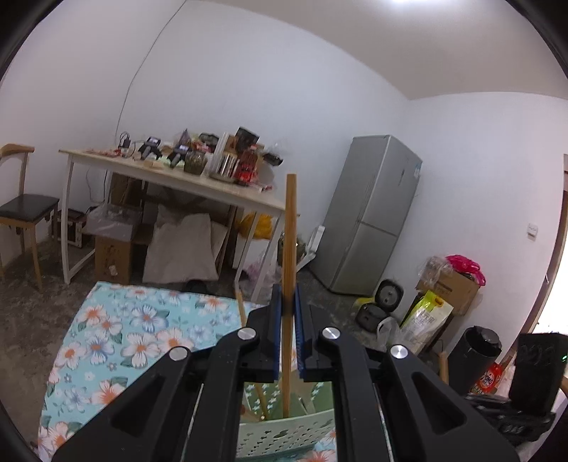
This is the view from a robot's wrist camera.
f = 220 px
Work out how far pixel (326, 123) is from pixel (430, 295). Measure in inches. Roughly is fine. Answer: Approximately 76 in.
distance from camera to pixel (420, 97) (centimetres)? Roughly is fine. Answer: The camera is 210 cm from pixel (420, 97).
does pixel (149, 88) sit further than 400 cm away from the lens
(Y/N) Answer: N
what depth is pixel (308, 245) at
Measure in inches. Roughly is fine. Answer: 92 in, roughly.
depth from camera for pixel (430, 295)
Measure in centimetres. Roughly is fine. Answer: Pixel (430, 295) sits about 132 cm away.
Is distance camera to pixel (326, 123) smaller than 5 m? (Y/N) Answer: Y
